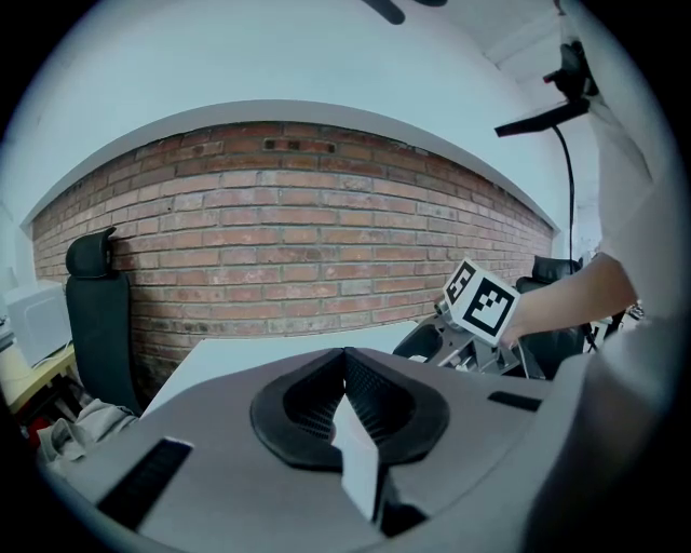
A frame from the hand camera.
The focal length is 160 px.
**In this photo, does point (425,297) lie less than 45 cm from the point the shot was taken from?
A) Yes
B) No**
B)

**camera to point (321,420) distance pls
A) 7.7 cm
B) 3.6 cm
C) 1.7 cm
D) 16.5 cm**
A)

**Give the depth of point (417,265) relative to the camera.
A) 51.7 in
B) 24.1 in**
B)

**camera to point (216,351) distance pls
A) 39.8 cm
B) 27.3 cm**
A)

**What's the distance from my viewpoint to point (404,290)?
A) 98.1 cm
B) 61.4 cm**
B)

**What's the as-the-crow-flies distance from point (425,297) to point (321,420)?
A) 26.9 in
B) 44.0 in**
A)

